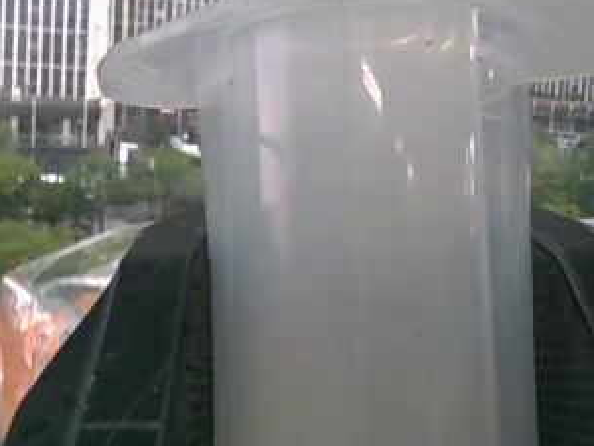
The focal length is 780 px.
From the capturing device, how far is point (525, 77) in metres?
0.083

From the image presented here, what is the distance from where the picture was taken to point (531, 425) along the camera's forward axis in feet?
0.256

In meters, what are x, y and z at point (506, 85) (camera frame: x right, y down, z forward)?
(0.021, -0.014, 0.079)

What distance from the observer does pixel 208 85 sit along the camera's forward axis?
8.5 cm

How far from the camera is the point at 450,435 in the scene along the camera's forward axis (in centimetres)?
7.5

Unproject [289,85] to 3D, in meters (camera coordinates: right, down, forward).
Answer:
(-0.001, -0.014, 0.076)

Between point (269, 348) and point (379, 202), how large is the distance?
18mm

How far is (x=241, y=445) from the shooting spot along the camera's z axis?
0.268ft

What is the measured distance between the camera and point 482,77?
7.7cm

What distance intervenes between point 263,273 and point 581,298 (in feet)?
0.099

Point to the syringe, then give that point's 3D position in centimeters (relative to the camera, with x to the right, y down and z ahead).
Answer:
(379,218), at (0.8, -0.1, 7.4)

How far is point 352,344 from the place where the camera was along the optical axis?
75 millimetres

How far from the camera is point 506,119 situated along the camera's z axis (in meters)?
0.079

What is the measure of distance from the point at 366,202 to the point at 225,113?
0.019 m

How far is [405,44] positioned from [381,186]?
0.014 meters
